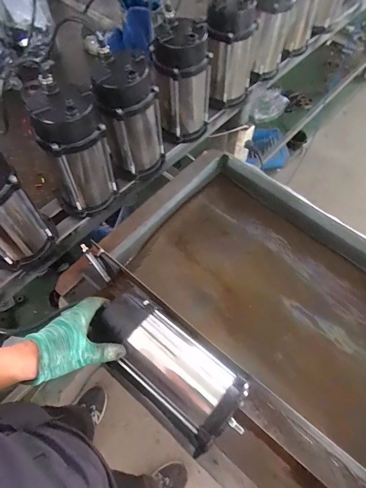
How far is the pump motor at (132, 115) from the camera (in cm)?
70.9
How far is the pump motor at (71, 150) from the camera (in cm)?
65.2
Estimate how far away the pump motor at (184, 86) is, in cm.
77.3
